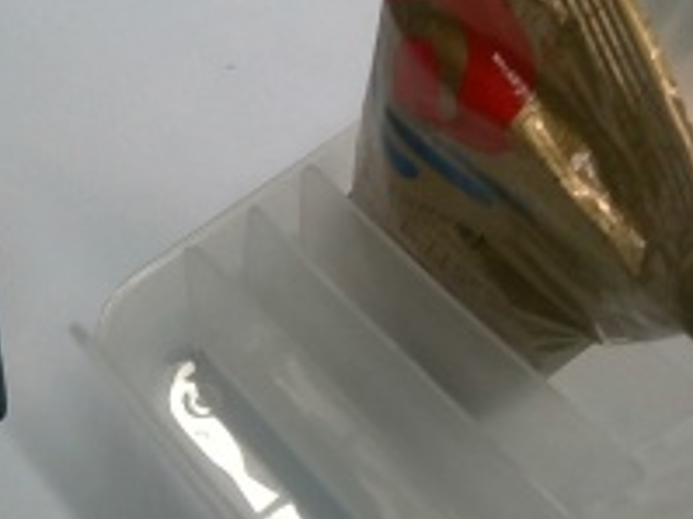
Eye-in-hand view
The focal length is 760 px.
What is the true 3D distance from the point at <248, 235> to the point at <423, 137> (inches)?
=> 3.5 in.
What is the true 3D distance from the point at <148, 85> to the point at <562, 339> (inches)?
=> 8.5 in.
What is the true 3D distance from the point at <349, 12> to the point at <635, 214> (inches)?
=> 10.5 in.
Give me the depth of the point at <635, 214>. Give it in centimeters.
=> 12.7 cm.
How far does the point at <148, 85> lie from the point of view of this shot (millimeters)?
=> 324 mm.
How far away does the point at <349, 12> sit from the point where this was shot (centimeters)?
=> 36.4 cm.
